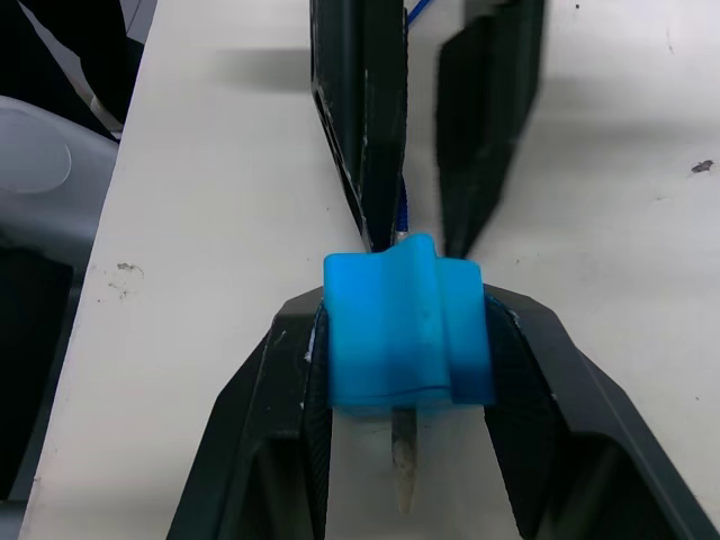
Teleop here, how wide is the cyan block so I can set the jaws?
1. 1.6 centimetres
2. 2.8 centimetres
3. 5.0 centimetres
4. 0.9 centimetres
2
